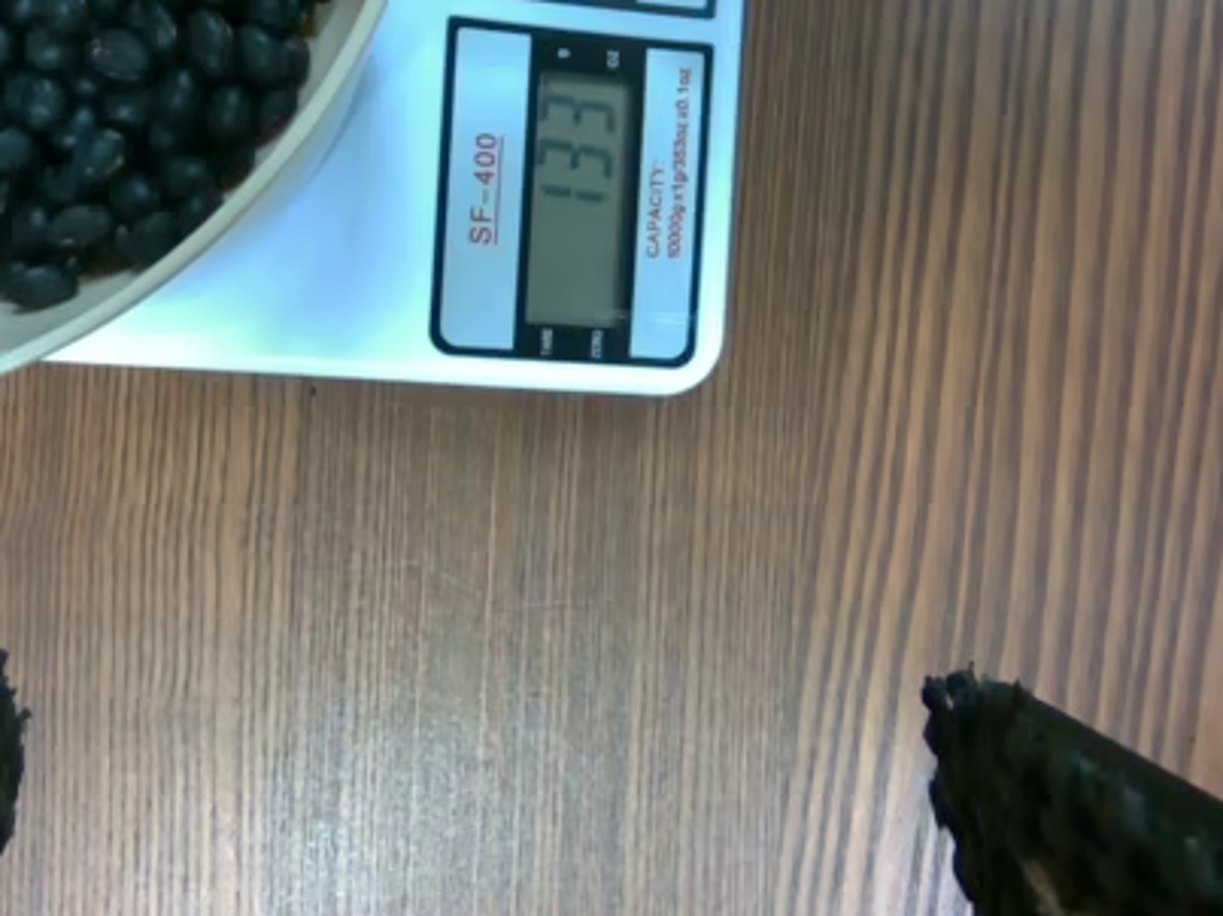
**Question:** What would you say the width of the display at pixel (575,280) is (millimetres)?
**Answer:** Something like 19 mm.

